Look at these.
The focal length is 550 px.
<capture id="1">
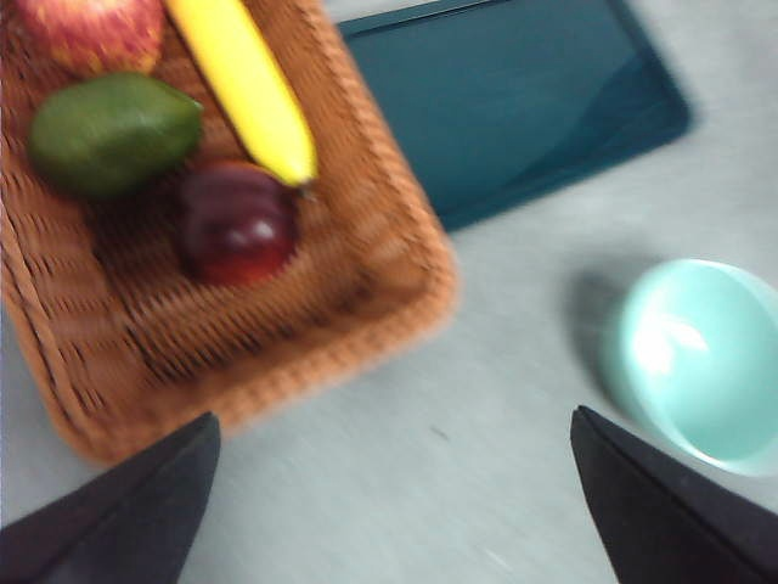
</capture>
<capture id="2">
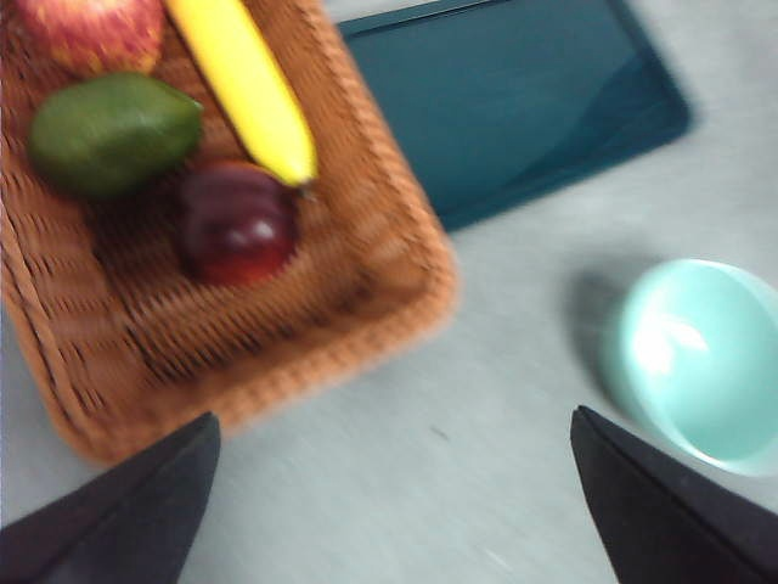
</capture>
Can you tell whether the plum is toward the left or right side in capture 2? left
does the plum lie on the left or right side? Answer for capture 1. left
